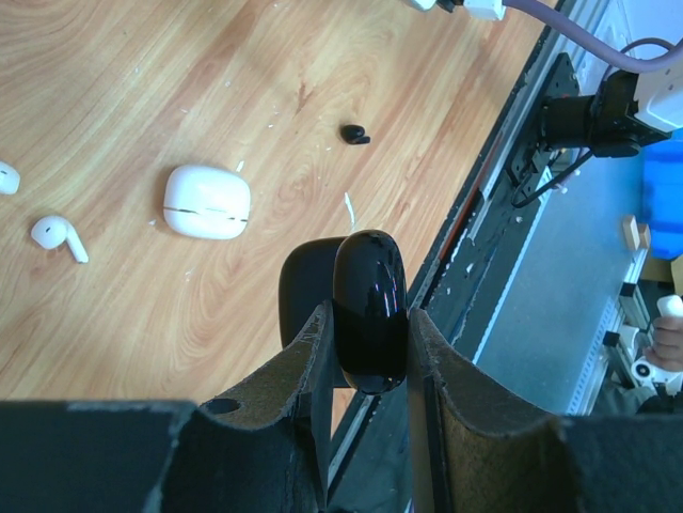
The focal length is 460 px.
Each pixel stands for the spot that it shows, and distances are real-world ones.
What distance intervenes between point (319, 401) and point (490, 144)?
0.485 metres

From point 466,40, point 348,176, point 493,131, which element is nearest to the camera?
point 348,176

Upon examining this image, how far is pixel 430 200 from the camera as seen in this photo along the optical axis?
0.463 metres

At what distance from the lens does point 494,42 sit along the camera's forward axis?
0.497 meters

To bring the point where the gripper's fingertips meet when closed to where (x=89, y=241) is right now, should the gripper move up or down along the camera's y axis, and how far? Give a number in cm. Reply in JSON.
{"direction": "up", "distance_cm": 2.8}

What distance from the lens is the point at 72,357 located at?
27.8cm

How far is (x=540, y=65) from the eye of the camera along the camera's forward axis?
0.562 metres

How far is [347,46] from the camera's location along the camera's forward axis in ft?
1.220

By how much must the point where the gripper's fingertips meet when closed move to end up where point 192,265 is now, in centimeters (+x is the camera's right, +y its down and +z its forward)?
(-10.9, -1.3, 16.7)

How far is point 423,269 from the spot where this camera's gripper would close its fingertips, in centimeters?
33.1

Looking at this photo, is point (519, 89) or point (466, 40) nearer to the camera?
point (466, 40)

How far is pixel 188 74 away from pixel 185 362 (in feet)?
0.618

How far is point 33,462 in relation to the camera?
33mm

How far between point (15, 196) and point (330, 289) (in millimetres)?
195

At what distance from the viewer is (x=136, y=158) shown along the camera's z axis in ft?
0.935

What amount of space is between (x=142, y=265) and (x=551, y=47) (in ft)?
1.813

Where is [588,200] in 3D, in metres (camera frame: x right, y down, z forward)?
(0.396, -0.090, 0.709)

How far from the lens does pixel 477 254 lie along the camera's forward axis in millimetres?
526

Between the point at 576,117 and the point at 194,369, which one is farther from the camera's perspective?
the point at 576,117

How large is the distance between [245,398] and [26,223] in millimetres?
236

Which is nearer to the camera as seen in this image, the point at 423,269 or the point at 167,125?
the point at 167,125

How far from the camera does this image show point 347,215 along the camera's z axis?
395 mm

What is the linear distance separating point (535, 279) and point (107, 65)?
1.820 feet

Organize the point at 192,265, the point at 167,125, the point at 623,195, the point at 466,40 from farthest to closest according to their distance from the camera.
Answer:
the point at 623,195 → the point at 466,40 → the point at 192,265 → the point at 167,125

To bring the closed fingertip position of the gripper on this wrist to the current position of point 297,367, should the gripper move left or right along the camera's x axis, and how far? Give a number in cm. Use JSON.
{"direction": "left", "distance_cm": 1.9}

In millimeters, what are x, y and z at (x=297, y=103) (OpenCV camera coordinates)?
(-33, -115, 350)

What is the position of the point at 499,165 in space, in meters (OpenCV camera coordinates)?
(0.187, -0.108, 0.532)
